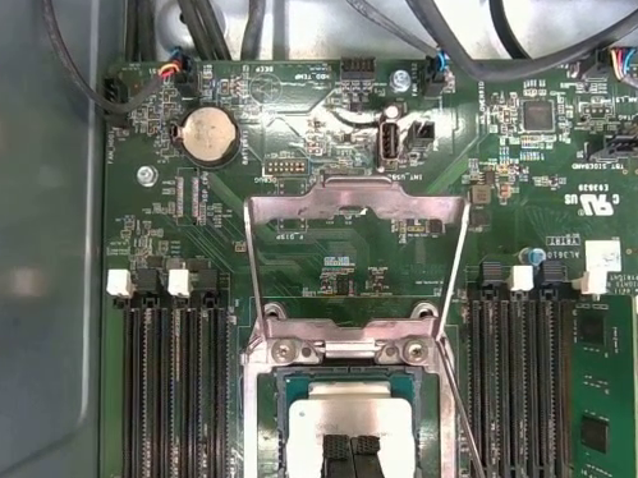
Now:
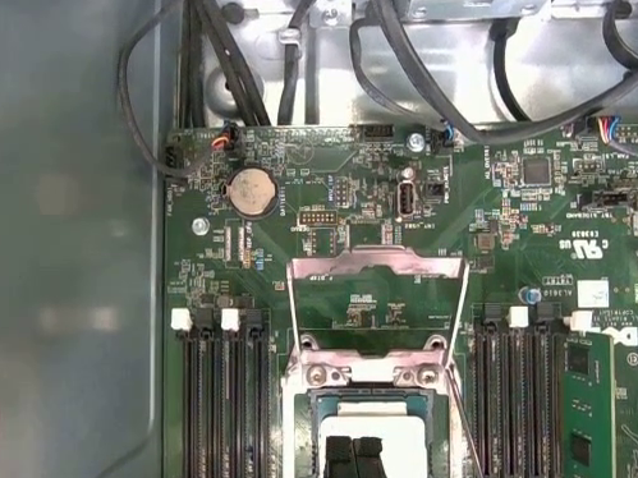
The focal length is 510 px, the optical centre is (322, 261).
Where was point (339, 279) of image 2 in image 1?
[311, 237]
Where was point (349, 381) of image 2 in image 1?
[323, 357]
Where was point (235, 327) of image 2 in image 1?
[186, 293]
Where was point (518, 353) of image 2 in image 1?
[519, 324]
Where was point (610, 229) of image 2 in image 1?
[621, 182]
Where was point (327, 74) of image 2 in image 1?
[299, 8]
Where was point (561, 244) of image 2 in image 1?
[567, 199]
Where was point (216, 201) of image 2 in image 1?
[166, 147]
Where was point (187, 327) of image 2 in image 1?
[127, 293]
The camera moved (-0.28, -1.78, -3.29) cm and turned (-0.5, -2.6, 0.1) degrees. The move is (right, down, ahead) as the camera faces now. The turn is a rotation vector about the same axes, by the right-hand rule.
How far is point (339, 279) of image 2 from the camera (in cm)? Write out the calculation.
In image 1: (311, 237)
Lens distortion: small
Corrected for the turn = (311, 237) rotated by (0.5, 2.6, -0.1) degrees = (334, 233)
Shift in y = 233 - 279 = -46 px
Pixels from centre = 233 - 261 = -28 px
Depth = (focal length × move down - pixels from centre × move ahead) / shift = (510 × (-1.78) - (-28) × (-3.29)) / (-46) = (-907.8 - 92.12) / (-46) = -999.92 / (-46) = 21.7 cm
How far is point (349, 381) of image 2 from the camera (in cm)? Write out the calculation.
In image 1: (323, 357)
Lens distortion: small
Corrected for the turn = (323, 357) rotated by (0.5, 2.6, -0.1) degrees = (346, 352)
Shift in y = 352 - 381 = -29 px
Pixels from centre = 352 - 261 = 91 px
Depth = (focal length × move down - pixels from centre × move ahead) / shift = (510 × (-1.78) - 91 × (-3.29)) / (-29) = (-907.8 - (-299.39)) / (-29) = -608.41 / (-29) = 21.0 cm
